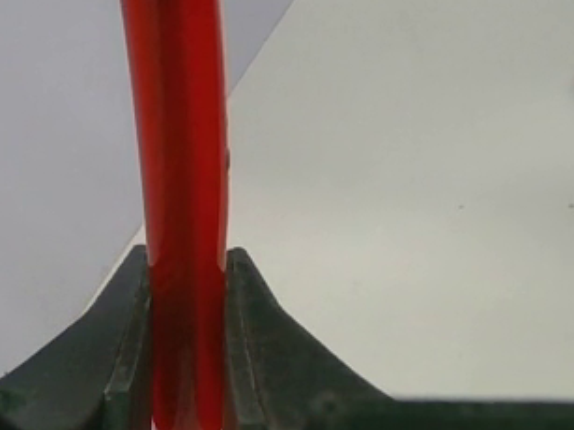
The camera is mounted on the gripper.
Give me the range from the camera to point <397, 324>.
541 millimeters
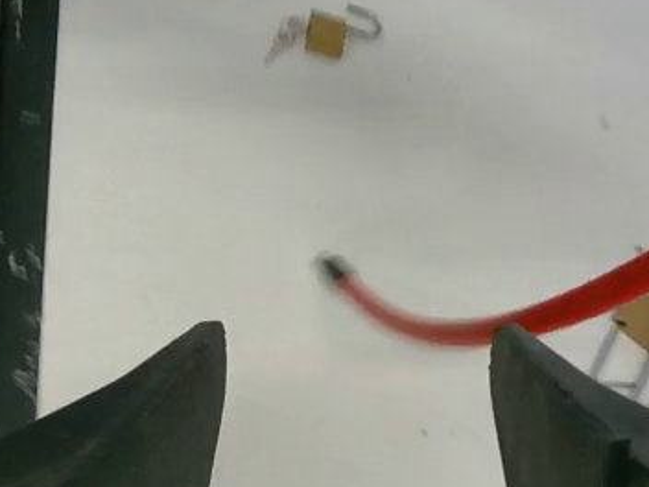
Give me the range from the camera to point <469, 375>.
558 millimeters
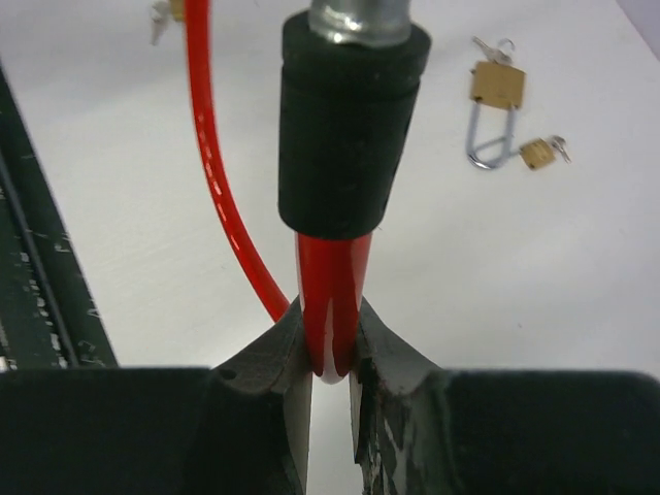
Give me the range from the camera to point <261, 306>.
401 millimeters
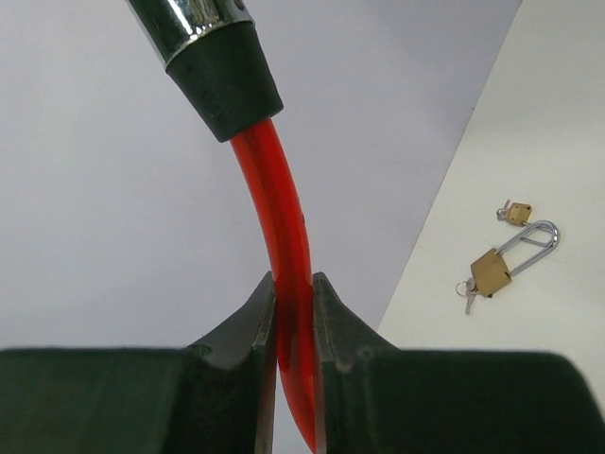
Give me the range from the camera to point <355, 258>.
685 millimeters
